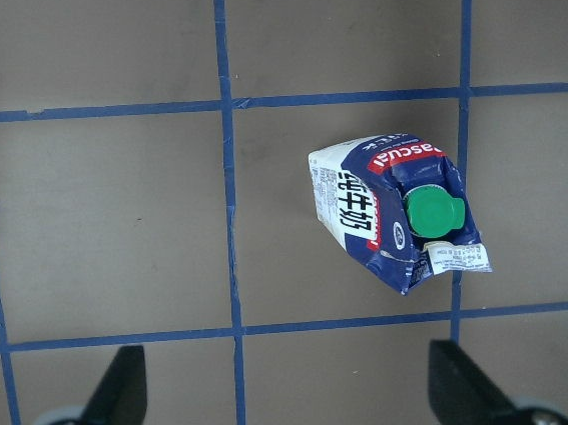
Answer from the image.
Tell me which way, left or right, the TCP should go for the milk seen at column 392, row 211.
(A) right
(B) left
(A)

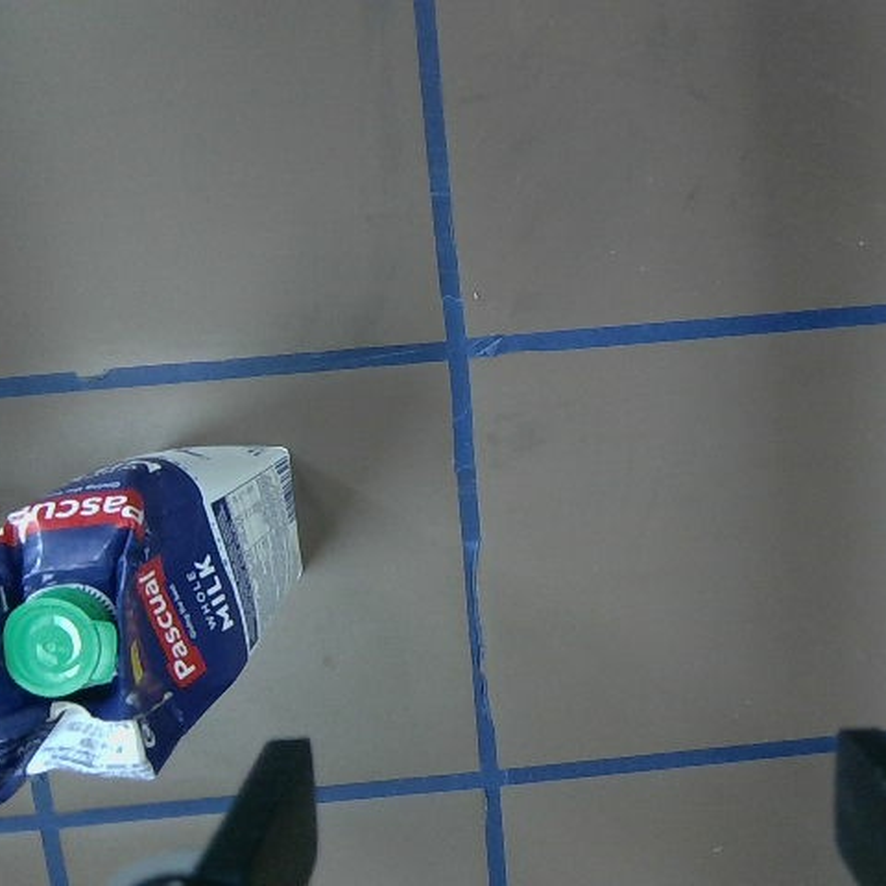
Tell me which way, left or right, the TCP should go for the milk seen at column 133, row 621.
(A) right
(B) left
(B)

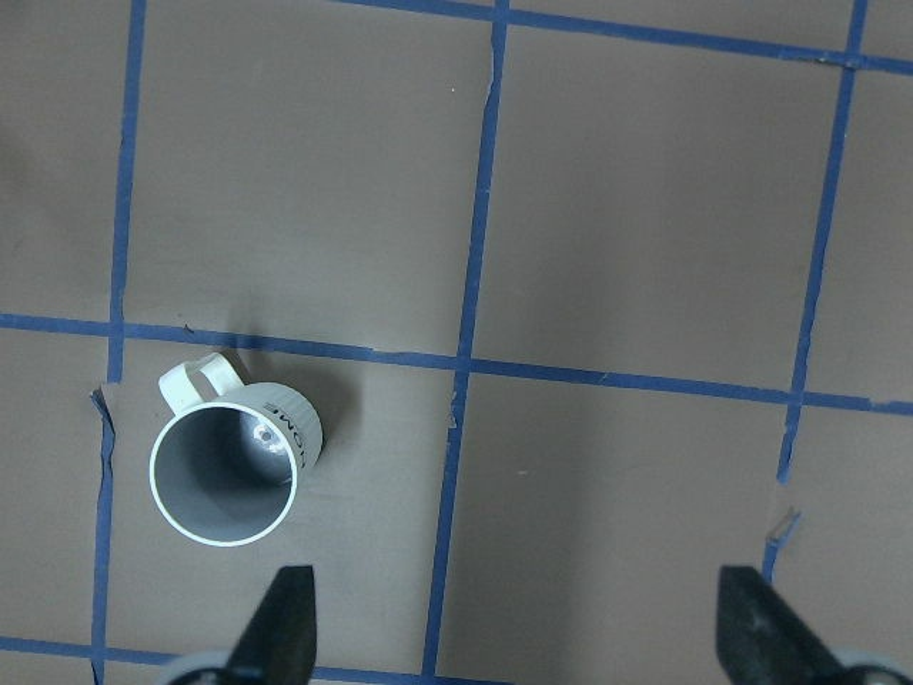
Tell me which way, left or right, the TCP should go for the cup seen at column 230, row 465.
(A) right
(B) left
(B)

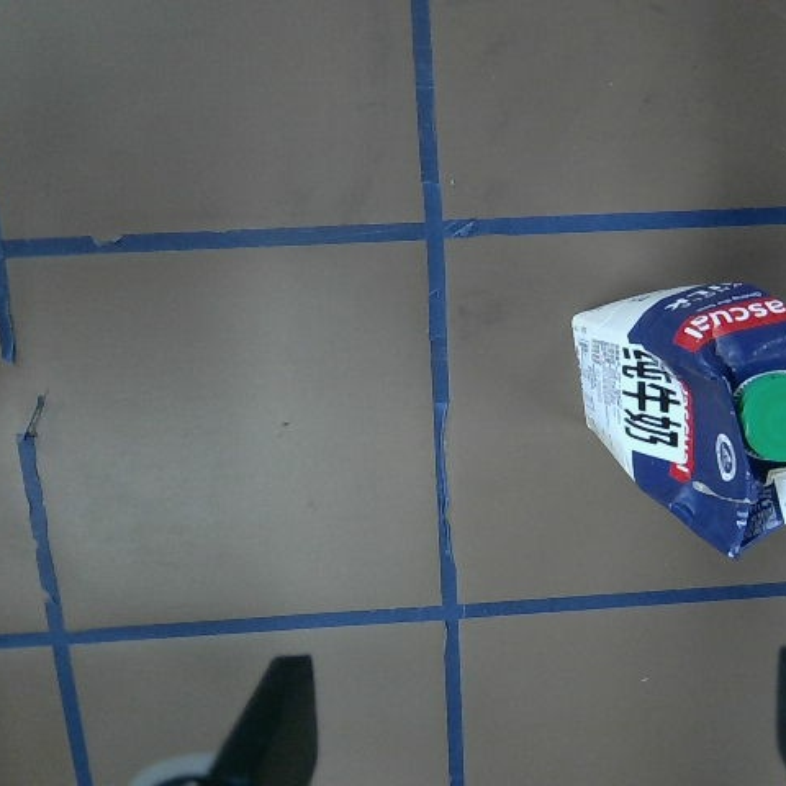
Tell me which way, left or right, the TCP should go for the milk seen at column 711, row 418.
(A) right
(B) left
(A)

